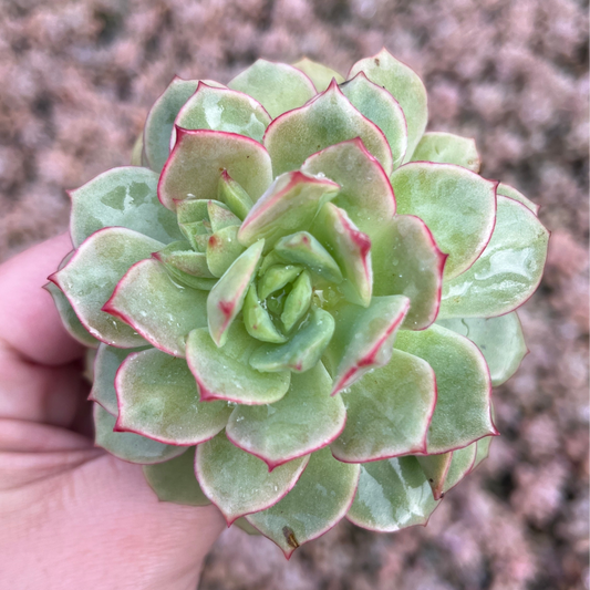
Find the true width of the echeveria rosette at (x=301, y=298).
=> 94 mm
